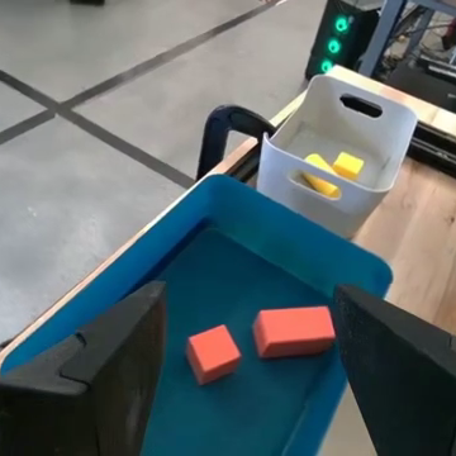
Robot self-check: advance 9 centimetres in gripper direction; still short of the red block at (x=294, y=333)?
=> yep
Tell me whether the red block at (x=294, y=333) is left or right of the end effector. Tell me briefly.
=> That's right.
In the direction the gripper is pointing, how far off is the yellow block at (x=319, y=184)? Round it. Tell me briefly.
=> Around 31 centimetres forward.
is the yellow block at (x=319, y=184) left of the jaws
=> nope
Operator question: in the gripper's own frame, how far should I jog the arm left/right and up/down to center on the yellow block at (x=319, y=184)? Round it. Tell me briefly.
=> Move the gripper 9 centimetres right and 4 centimetres down.
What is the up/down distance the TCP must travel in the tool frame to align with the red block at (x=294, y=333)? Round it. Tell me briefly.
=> That's 13 centimetres down, gripper frame.
